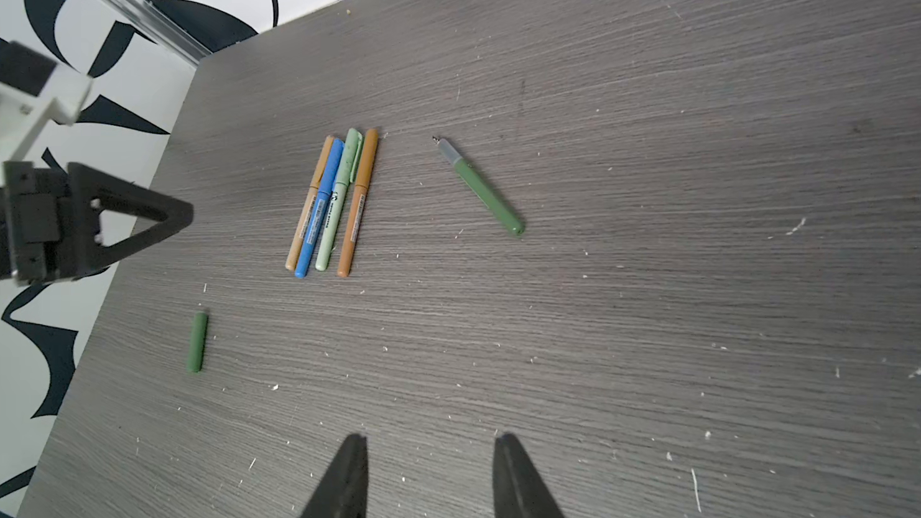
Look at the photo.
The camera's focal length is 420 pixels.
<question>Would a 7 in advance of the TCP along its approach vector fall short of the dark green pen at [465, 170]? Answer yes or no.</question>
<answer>yes</answer>
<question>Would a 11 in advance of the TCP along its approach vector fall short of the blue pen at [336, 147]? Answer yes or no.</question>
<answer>yes</answer>
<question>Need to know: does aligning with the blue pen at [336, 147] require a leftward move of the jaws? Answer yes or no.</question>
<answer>yes</answer>
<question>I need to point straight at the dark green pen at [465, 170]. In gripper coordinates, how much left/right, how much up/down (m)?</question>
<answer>0.030 m to the right; 0.034 m down</answer>
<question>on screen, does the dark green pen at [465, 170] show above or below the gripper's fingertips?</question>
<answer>above</answer>
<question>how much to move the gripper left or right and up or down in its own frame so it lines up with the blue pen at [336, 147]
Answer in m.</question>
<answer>0.095 m to the left; 0.049 m down</answer>
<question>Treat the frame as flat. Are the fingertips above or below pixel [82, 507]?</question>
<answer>above</answer>
